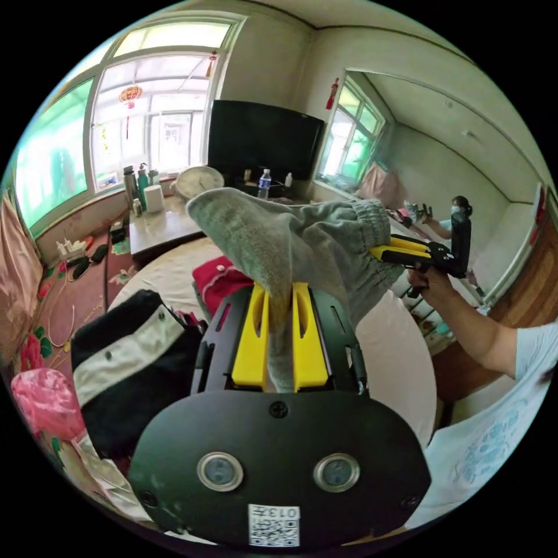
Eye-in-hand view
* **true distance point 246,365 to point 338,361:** 1.7 in.
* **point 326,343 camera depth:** 3.0 in.
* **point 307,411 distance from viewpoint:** 1.8 in.
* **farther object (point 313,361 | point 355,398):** Point 313,361.
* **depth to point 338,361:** 2.7 in.
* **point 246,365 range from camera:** 2.6 in.
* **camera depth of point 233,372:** 2.5 in.
